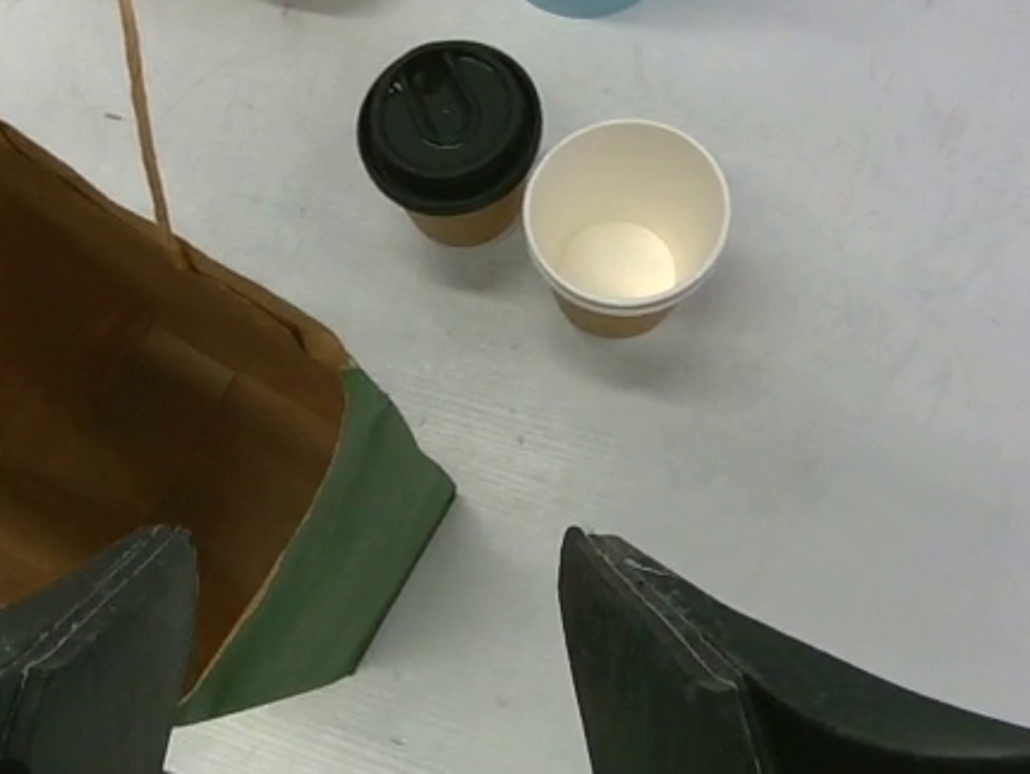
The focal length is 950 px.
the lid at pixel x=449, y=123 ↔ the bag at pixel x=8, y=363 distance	239 mm.
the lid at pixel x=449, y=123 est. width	84 mm.
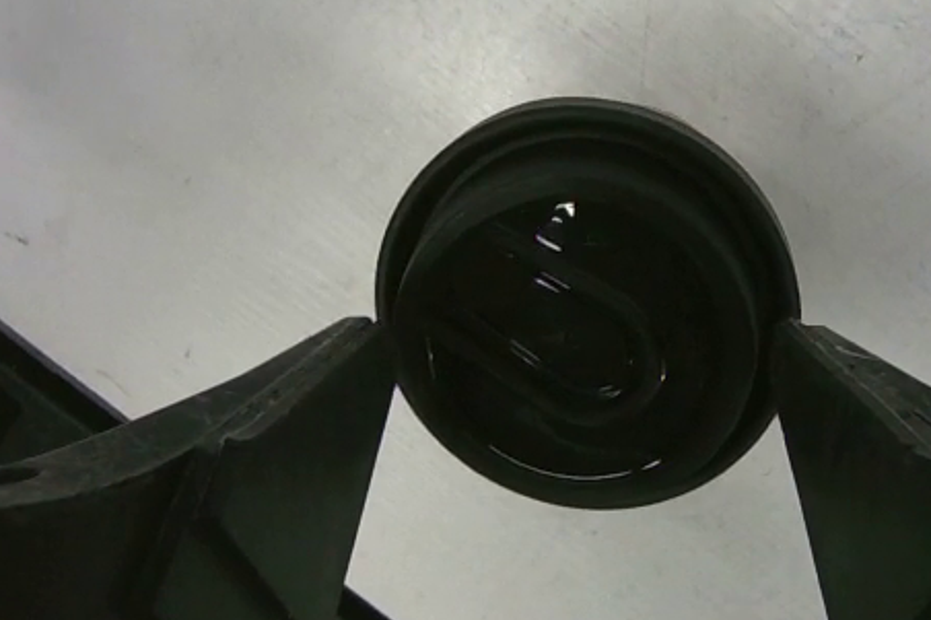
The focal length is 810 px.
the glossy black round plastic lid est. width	77 mm.
